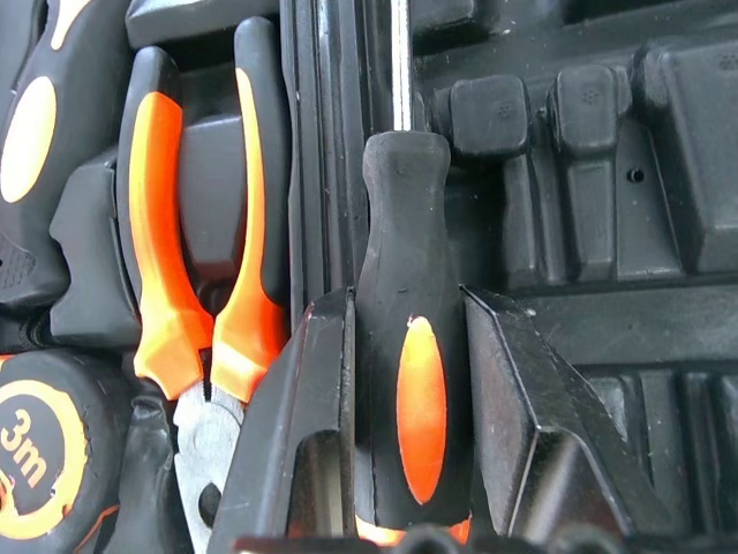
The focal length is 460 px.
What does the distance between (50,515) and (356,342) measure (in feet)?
0.36

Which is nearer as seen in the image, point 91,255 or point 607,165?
point 607,165

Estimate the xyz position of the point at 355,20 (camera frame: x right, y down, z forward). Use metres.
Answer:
(-0.003, -0.064, 0.111)

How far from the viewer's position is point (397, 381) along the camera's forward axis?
0.253ft

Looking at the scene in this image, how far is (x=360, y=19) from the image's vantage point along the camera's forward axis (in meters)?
0.11

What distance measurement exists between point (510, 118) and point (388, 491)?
83 mm

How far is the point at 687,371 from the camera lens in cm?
9.9

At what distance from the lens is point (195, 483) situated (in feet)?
0.38

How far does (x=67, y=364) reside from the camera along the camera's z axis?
0.13 m

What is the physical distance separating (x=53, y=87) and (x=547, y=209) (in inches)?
5.77

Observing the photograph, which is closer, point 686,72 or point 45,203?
point 686,72

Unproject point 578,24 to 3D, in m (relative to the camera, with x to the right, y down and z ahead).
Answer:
(0.054, -0.065, 0.115)

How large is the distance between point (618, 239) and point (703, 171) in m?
0.02

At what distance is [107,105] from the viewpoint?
0.445 ft

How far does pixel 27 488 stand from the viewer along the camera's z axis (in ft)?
0.41

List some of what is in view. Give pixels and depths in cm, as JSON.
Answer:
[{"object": "pliers", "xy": [163, 266], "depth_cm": 12.2}, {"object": "tape measure", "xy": [29, 455], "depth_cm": 12.6}]

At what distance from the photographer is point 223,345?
4.43 inches
